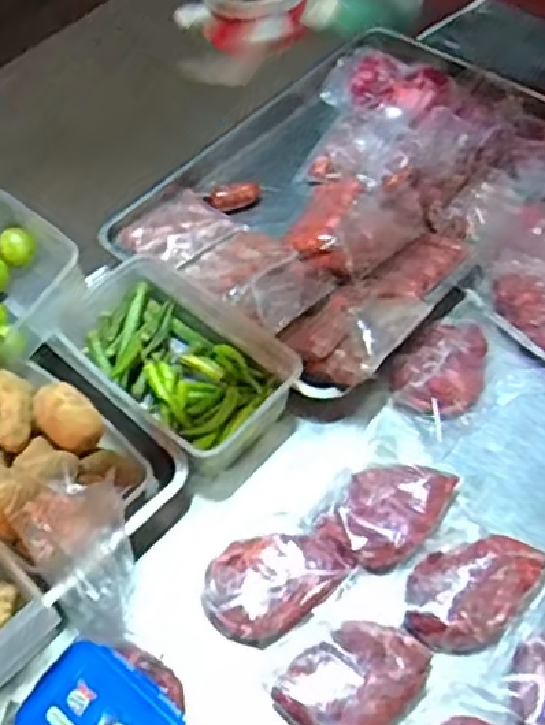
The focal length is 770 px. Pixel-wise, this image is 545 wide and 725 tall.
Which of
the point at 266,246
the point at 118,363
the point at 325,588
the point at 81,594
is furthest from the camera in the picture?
the point at 266,246

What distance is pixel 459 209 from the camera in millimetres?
947

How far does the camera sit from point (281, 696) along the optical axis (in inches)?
26.07

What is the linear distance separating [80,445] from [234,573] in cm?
19.3

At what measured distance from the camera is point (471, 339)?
2.887 feet

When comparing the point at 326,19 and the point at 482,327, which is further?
the point at 482,327

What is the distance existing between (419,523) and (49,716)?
0.373m

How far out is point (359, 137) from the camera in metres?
1.028

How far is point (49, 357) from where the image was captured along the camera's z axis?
2.794 feet

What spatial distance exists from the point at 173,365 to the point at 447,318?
12.39 inches

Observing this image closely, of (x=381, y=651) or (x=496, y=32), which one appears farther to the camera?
(x=496, y=32)

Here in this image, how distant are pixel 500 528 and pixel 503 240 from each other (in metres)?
0.322

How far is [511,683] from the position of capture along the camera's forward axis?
0.676 metres

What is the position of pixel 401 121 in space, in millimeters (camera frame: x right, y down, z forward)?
(168, -323, 1059)

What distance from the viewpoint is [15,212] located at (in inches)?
33.39

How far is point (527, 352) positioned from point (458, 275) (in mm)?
113

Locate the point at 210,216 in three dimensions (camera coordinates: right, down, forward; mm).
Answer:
(-82, -188, 990)

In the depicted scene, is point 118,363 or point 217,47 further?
point 118,363

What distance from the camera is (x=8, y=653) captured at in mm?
605

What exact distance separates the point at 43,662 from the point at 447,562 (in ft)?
1.258

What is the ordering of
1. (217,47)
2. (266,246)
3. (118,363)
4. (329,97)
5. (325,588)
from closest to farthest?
(217,47) < (325,588) < (118,363) < (266,246) < (329,97)

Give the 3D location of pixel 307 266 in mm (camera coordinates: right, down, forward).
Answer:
(38, -114, 923)

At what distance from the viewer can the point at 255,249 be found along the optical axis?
93.7cm
